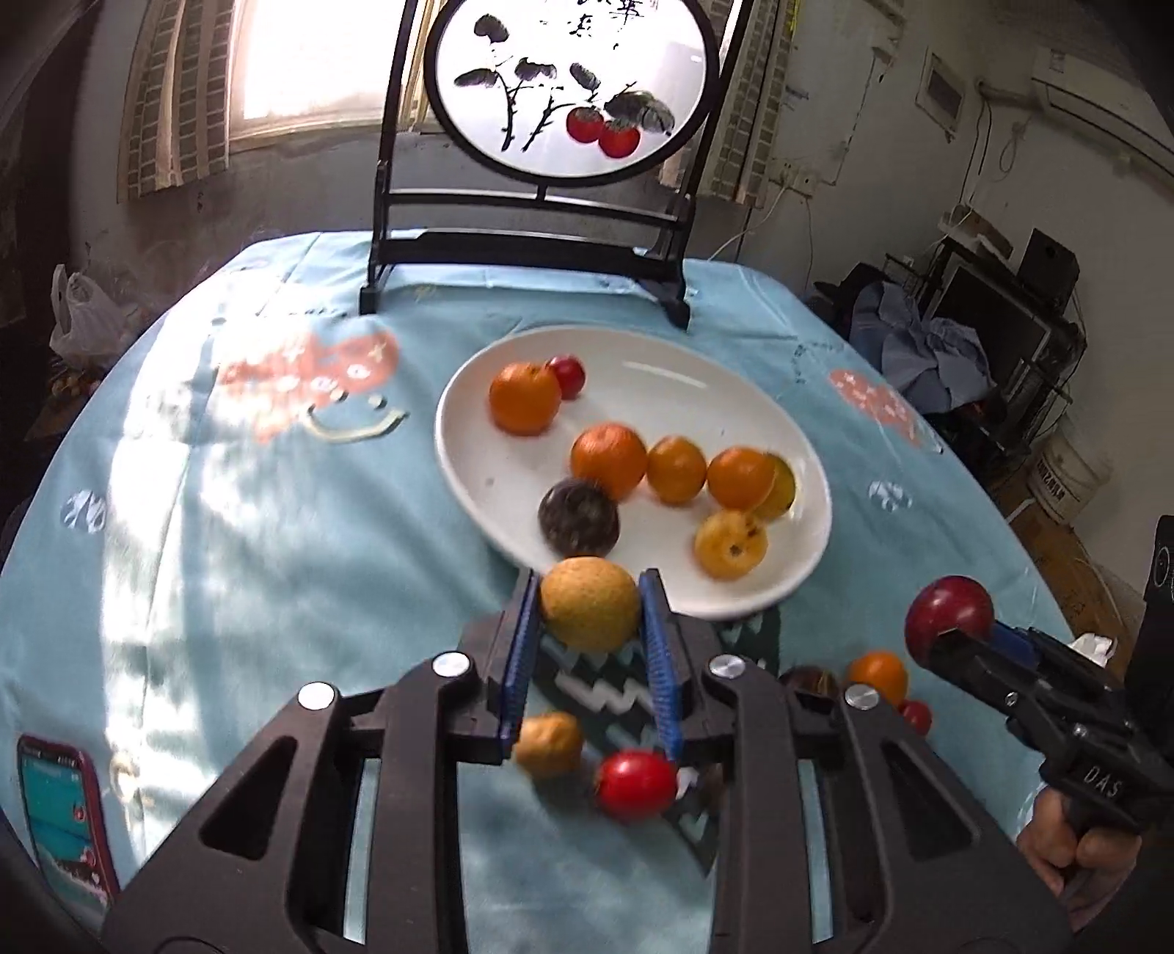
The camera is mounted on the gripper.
(1) Stretching a string straight from the camera to each, which of the orange fruit at column 523, row 392 or the red tomato at column 633, row 783 needs less string?
Solution: The red tomato.
(2) Rebuilding this photo as paper cutout layers, should the red tomato at column 633, row 783 be placed in front of the orange fruit at column 523, row 392?
Solution: Yes.
(3) For a loop over y counting up from 0 in top-left-origin pixel coordinates, which is reached first, the orange fruit at column 523, row 392 or the red tomato at column 633, row 783?
Solution: The orange fruit.
